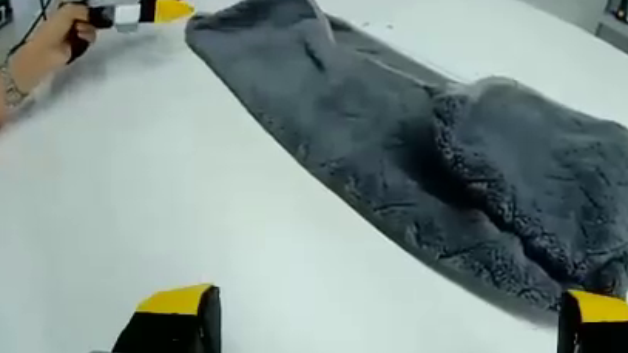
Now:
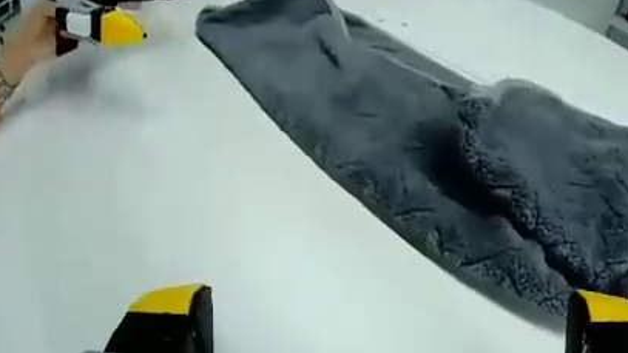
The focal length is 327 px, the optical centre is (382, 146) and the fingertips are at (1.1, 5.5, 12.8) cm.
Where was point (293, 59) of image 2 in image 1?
[279, 63]
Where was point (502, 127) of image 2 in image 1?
[481, 123]
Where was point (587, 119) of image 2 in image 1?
[569, 115]
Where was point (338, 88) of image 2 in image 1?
[322, 90]
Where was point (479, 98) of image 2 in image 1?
[455, 95]
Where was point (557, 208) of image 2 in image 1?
[534, 201]
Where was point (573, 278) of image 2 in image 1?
[552, 269]
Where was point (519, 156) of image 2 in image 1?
[496, 151]
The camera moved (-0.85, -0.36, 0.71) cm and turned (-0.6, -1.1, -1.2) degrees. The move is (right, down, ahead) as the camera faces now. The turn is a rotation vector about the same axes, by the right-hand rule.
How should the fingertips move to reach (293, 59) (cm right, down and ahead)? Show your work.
In image 1: (279, 63)
Lens distortion: small
Without the rotation = (279, 63) rotated by (0.6, 1.1, 1.2) degrees = (287, 58)
Disparity in x = 287 - 293 = -6 px, too small to triangulate
Depth by eye: about 29.9 cm
Right of the camera: about -8.5 cm
Down from the camera: about -8.4 cm
From the fingertips = (right, down, depth) - fingertips = (-8.5, -8.4, 29.9) - (1.1, 5.5, 12.8) = (-9.6, -13.9, 17.1) cm
Would closing now pinch that exact spot? no
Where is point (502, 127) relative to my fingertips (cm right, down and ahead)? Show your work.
In image 1: (481, 123)
Lens distortion: too large to triangulate
Depth by eye: about 20.1 cm
Right of the camera: about 7.7 cm
Down from the camera: about -1.2 cm
From the fingertips = (right, down, depth) - fingertips = (7.7, -1.2, 20.1) - (1.1, 5.5, 12.8) = (6.6, -6.7, 7.3) cm
Would closing now pinch that exact spot? no
